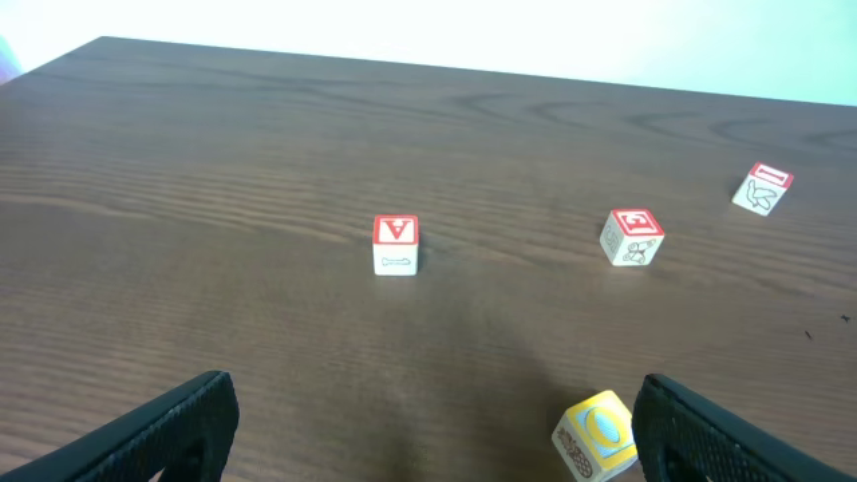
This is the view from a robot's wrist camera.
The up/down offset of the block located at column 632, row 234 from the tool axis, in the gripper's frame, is 6 cm down.
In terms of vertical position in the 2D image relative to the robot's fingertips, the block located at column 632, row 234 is further up.
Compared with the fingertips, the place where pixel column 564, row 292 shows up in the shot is higher.
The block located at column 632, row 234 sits 31 cm from the camera.
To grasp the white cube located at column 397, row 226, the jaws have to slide left.
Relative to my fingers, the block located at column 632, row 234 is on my right.
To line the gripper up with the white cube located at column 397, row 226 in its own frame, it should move 2 cm left and 5 cm down.
